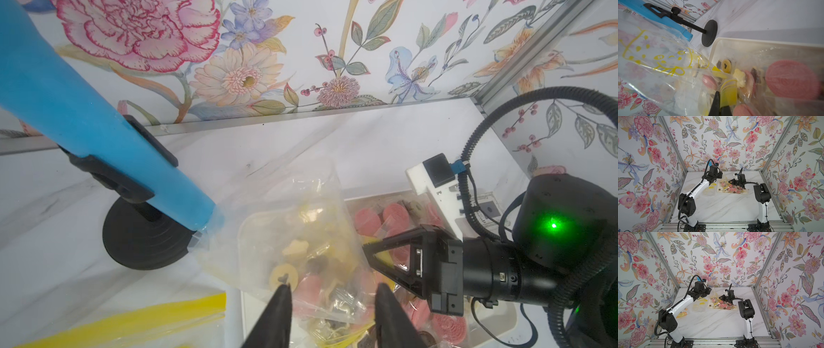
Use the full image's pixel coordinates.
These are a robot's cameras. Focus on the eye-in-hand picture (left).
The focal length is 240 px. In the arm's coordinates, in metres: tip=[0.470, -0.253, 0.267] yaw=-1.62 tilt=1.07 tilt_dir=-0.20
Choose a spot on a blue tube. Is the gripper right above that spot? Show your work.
Blue tube: pixel (89, 120)
Spot straight below the gripper: (282, 319)
Offset right in the image ≈ -0.139 m
Offset up in the image ≈ 0.084 m
Image right, in the arm's axes = (cos(yaw), sin(yaw)) = (cos(-1.62), sin(-1.62)) = (-0.049, -0.999)
Image up, in the arm's axes = (-sin(yaw), cos(yaw)) = (0.999, -0.049)
Move = offset right × image right + offset up × image up = -0.139 × (-0.049, -0.999) + 0.084 × (0.999, -0.049) = (0.091, 0.135) m
Goal = tip + move = (0.470, -0.253) + (0.091, 0.135) = (0.561, -0.118) m
Distance to move = √(0.091² + 0.135²) = 0.163 m
Lined up (within 0.02 m)? 0.163 ≥ 0.02, so no
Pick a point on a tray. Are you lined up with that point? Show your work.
Tray: pixel (251, 342)
Spot straight below the gripper: (282, 319)
Offset right in the image ≈ -0.029 m
Offset up in the image ≈ -0.012 m
Image right, in the arm's axes = (cos(yaw), sin(yaw)) = (cos(-1.62), sin(-1.62)) = (-0.049, -0.999)
Image up, in the arm's axes = (-sin(yaw), cos(yaw)) = (0.999, -0.049)
Move = offset right × image right + offset up × image up = -0.029 × (-0.049, -0.999) + (-0.012) × (0.999, -0.049) = (-0.011, 0.030) m
Goal = tip + move = (0.470, -0.253) + (-0.011, 0.030) = (0.459, -0.223) m
Distance to move = √((-0.011)² + 0.030²) = 0.032 m
Lined up (within 0.02 m)? 0.032 ≥ 0.02, so no
